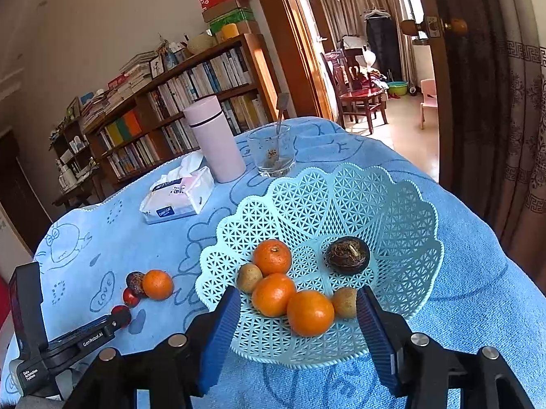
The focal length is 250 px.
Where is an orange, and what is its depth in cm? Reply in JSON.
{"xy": [311, 314], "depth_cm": 17.4}
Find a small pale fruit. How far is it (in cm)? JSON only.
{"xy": [343, 299], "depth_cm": 18.6}
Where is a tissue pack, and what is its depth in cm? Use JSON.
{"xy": [181, 197], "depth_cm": 37.0}
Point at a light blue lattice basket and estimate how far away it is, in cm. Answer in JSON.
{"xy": [313, 208], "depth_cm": 28.7}
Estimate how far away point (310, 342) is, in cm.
17.7
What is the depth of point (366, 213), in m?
0.257
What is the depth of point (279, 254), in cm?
23.7
